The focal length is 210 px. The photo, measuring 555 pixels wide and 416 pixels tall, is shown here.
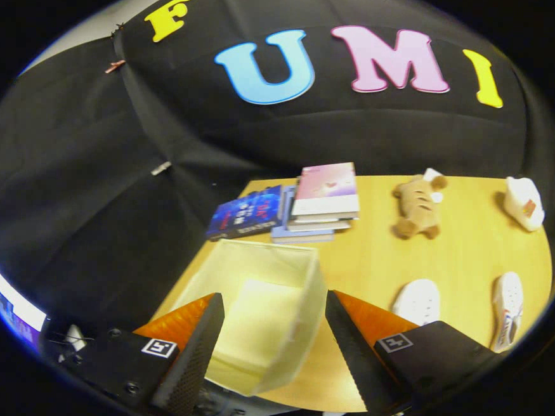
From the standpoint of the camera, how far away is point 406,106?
20.21 inches

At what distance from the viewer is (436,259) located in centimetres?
35.9

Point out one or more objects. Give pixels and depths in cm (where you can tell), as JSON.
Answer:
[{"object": "wooden table", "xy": [472, 255]}, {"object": "plush toy", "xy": [418, 206], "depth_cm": 42.8}, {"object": "box", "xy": [260, 312], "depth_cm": 39.2}, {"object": "lit screen", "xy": [13, 306]}]

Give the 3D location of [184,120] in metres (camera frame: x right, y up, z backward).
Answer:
(-0.426, 0.463, -0.812)

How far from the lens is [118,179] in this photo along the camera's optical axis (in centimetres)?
71.4

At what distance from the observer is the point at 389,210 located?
0.54 m

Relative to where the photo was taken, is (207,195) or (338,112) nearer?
(338,112)

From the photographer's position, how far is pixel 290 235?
53.5 cm

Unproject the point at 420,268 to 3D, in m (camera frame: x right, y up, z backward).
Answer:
(0.313, -0.149, -0.359)

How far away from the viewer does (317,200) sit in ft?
1.71

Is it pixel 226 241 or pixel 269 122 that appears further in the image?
pixel 269 122

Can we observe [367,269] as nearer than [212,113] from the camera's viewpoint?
Yes

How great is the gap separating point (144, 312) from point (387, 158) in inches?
51.30

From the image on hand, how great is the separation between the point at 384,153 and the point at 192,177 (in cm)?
88.8

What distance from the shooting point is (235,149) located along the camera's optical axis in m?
0.87

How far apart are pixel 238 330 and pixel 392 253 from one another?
1.304ft

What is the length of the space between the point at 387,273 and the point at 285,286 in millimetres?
229

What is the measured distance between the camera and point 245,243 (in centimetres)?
36.3
